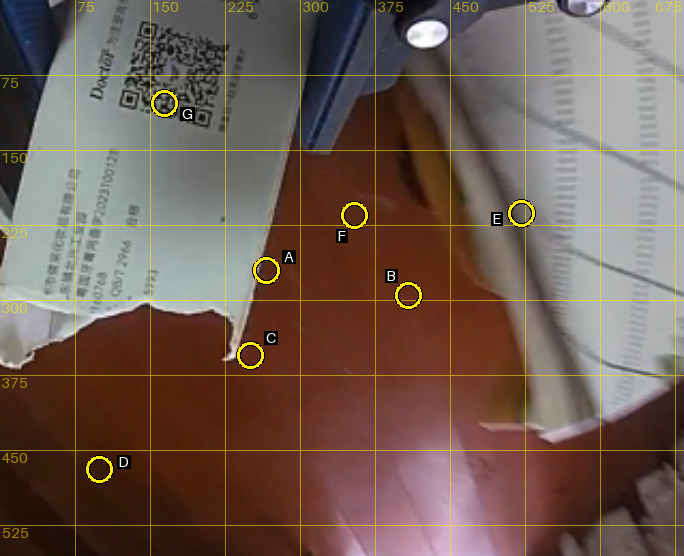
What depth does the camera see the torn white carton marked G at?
Approx. 91 millimetres.
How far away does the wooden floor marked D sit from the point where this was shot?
Approx. 835 millimetres.
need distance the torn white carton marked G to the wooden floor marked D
Approx. 900 millimetres.
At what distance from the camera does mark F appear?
Approx. 719 millimetres.
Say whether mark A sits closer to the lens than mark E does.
No.
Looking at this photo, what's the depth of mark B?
Approx. 778 millimetres.
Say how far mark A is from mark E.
Approx. 479 millimetres.
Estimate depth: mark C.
Approx. 781 millimetres.
